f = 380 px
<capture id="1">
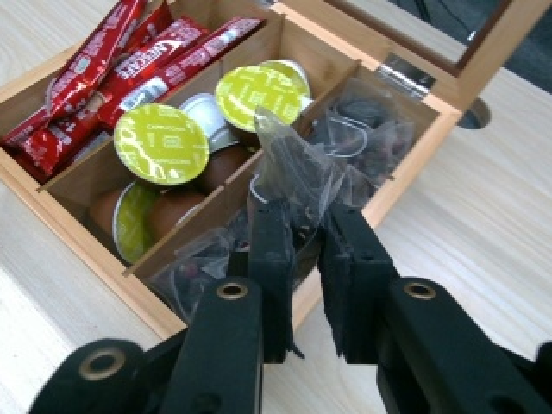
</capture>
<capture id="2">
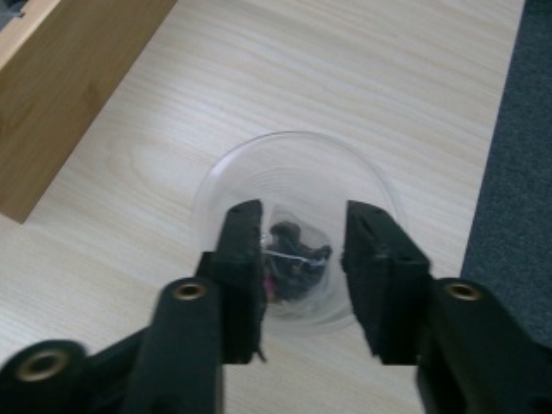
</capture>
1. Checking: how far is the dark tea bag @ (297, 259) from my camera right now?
0.205 m
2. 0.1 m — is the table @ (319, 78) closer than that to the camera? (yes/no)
no
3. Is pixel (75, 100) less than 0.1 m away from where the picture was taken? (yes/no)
no
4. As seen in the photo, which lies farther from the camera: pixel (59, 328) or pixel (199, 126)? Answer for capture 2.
pixel (199, 126)
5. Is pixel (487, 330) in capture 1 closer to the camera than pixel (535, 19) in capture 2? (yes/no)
yes
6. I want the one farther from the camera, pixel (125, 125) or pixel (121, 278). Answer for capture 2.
pixel (125, 125)
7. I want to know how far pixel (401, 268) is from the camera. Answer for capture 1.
0.277 m
